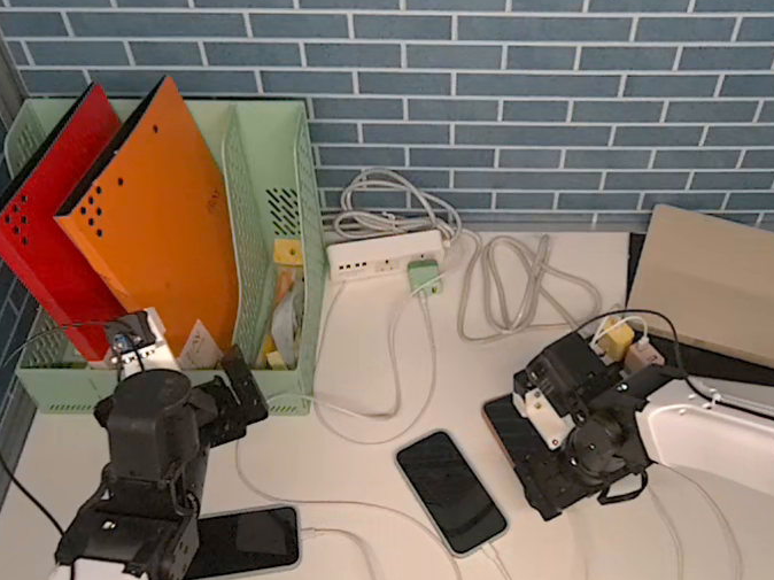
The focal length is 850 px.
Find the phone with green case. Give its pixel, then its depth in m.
(443, 488), 0.967 m
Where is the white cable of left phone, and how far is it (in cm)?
(382, 507), 96.2 cm
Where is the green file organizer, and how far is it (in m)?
(33, 126), 1.002 m
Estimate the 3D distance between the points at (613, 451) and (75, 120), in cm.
66.3
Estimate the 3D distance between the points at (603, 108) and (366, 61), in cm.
31.4
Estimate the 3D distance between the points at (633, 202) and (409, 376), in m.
0.44
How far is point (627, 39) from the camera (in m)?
1.03
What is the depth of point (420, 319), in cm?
113.0
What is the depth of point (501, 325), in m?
1.11
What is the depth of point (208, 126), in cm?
101.8
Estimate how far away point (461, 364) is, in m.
1.11
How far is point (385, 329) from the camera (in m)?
1.12
